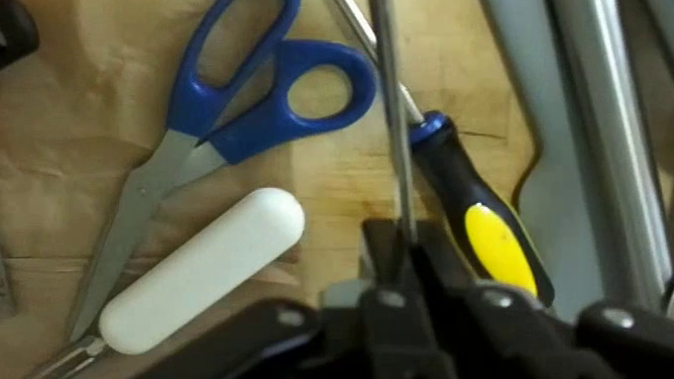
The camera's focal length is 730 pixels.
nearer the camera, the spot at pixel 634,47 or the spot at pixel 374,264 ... The spot at pixel 374,264.
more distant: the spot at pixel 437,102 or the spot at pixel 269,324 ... The spot at pixel 437,102.
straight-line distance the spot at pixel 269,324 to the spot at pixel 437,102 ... 20.3 centimetres.
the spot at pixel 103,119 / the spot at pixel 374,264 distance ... 19.1 centimetres.
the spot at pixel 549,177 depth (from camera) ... 31.1 centimetres.
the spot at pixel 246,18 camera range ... 28.6 centimetres.
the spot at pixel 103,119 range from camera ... 30.1 centimetres.
